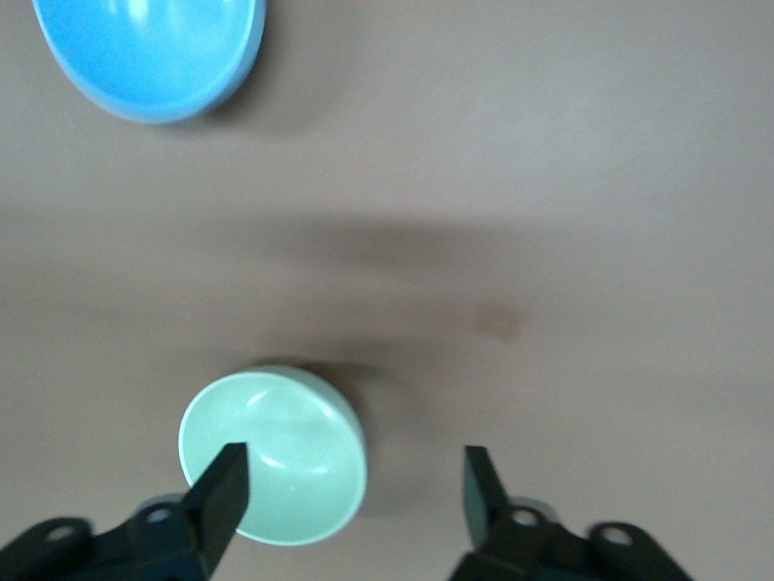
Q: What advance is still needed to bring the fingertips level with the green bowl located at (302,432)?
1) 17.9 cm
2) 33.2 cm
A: 1) 17.9 cm
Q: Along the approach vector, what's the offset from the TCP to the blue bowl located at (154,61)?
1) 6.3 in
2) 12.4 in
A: 1) 6.3 in
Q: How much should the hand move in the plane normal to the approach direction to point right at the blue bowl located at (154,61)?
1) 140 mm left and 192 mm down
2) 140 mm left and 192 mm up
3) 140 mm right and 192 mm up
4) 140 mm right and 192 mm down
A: 2) 140 mm left and 192 mm up
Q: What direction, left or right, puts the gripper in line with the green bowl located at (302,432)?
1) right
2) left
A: 2) left
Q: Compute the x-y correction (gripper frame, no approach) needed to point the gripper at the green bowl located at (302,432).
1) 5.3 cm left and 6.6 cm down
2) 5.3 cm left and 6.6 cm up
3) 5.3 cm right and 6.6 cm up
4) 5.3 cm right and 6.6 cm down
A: 1) 5.3 cm left and 6.6 cm down
